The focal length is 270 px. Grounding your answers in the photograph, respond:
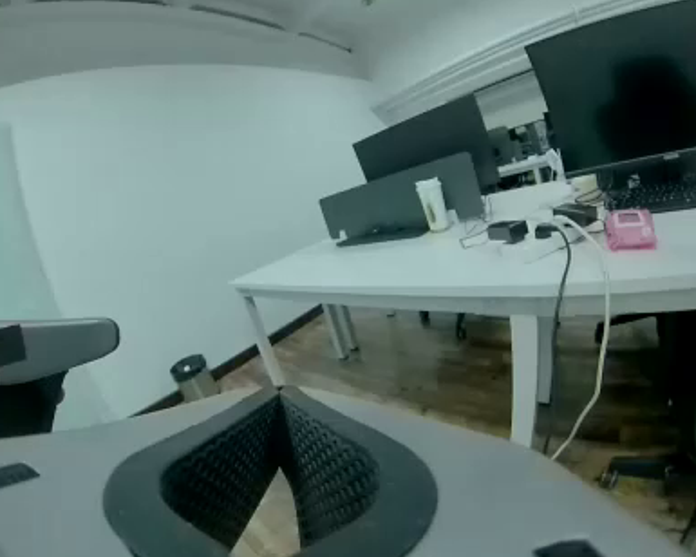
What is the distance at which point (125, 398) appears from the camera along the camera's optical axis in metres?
1.32

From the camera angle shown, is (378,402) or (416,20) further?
(416,20)

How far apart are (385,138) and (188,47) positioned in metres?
2.06

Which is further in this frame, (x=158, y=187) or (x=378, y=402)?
(x=158, y=187)

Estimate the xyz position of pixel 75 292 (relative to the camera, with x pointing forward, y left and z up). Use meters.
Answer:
(1.115, 1.567, -0.124)

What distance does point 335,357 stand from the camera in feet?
5.97

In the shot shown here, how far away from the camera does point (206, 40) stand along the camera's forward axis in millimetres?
1736

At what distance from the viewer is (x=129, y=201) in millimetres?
1359

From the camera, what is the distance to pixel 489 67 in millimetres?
2629

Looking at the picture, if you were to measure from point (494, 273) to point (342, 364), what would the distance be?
1.35 m

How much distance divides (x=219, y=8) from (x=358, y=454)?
3.62 m

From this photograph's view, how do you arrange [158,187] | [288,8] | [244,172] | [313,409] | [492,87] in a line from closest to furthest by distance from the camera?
[313,409]
[158,187]
[244,172]
[288,8]
[492,87]

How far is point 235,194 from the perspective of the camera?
195.4cm

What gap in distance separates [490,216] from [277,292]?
841 mm

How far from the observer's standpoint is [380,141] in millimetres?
1208

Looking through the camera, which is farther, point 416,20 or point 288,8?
point 416,20

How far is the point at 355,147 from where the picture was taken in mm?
1295

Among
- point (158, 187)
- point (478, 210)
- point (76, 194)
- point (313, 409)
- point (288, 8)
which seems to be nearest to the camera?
point (313, 409)

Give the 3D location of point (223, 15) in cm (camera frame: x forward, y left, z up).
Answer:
(185.0, 114.5, 268.6)

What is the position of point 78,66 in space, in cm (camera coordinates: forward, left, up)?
(98.5, 182.4, 148.9)

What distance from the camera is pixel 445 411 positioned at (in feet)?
3.79

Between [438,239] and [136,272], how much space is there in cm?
170.0

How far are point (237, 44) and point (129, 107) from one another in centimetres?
138.5
